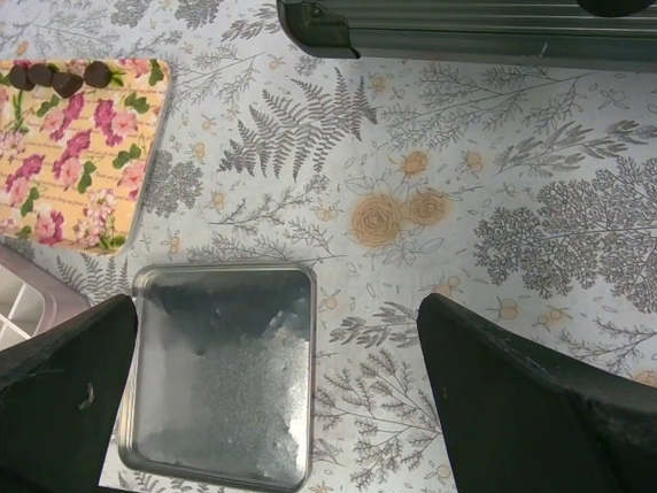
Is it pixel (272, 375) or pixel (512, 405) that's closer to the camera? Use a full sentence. In the depth comparison of pixel (272, 375) and pixel (512, 405), the closer one is pixel (512, 405).
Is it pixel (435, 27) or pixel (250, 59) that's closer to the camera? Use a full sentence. In the depth comparison of pixel (435, 27) and pixel (250, 59), the closer one is pixel (435, 27).
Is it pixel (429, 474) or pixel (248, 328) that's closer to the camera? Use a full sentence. In the depth comparison of pixel (429, 474) and pixel (248, 328), the closer one is pixel (429, 474).
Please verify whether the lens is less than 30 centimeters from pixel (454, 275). nope
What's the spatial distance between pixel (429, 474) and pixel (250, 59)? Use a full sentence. Pixel (250, 59) lies at a distance from pixel (429, 474) of about 39.8 centimeters.
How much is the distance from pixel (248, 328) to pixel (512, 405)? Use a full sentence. Taking depth into account, pixel (248, 328) and pixel (512, 405) are 35.6 centimeters apart.
